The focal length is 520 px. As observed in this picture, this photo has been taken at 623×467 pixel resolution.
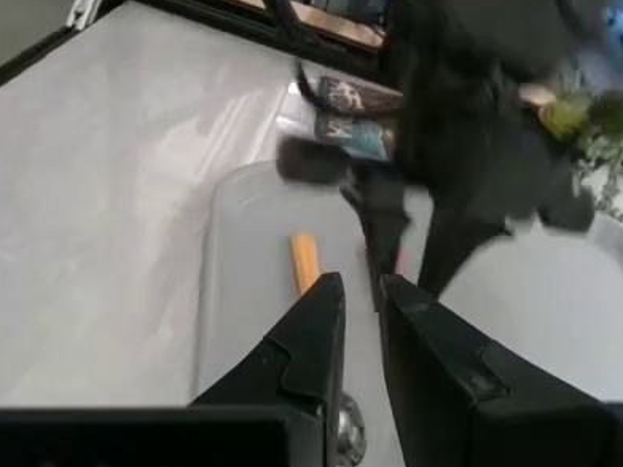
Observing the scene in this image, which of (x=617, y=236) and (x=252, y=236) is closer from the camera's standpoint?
(x=252, y=236)

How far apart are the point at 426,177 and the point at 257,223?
19.4 centimetres

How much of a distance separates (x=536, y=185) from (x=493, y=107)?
4.4 cm

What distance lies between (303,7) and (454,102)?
581 millimetres

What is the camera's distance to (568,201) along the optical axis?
27.7cm

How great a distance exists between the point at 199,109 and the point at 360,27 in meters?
0.339

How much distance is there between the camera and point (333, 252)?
1.411 ft

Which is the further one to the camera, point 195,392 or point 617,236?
point 617,236

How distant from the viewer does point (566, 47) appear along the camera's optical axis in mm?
186

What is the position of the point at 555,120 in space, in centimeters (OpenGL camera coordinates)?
(27.9, 12.9, -57.9)

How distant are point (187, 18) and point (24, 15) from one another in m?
0.185

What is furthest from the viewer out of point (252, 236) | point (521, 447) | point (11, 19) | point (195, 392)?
point (11, 19)

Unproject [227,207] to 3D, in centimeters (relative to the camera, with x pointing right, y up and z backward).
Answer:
(-6.8, 2.1, -42.3)

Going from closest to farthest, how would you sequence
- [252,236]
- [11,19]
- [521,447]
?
[521,447]
[252,236]
[11,19]

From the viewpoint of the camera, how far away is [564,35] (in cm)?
18.4

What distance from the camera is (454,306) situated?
420 millimetres

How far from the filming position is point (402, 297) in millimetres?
92

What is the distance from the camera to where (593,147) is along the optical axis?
1.853 ft

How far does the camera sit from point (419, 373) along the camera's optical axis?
7.6cm

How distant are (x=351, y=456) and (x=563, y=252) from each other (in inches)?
12.88

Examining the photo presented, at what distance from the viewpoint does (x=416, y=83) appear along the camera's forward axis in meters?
0.256

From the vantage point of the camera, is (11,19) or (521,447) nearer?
(521,447)

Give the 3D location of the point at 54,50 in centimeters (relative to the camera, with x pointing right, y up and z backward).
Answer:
(-26.6, 19.0, -53.6)
